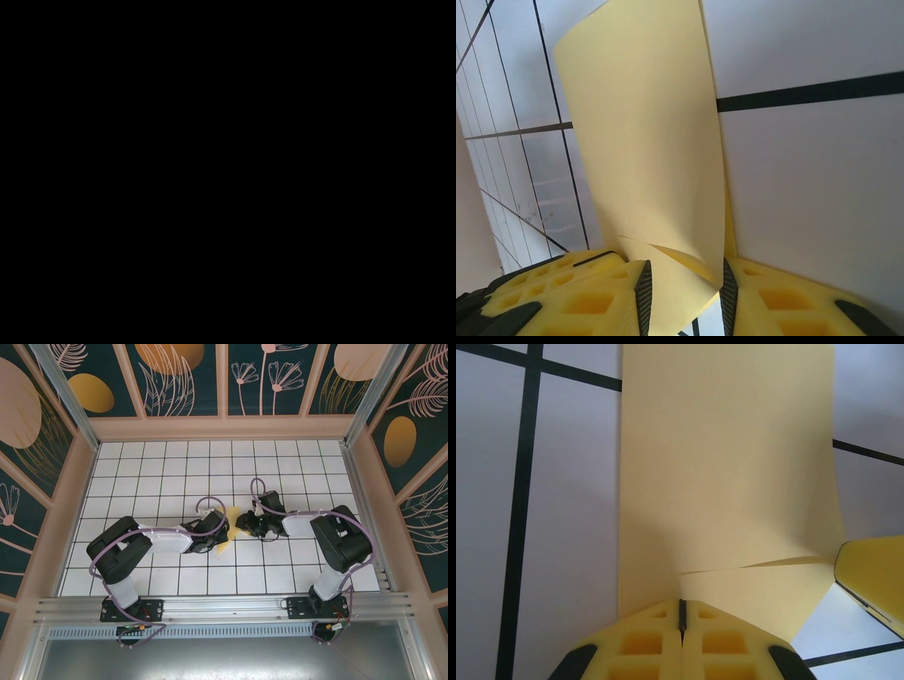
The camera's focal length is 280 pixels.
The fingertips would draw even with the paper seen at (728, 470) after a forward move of 33 mm.
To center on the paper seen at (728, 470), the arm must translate right.
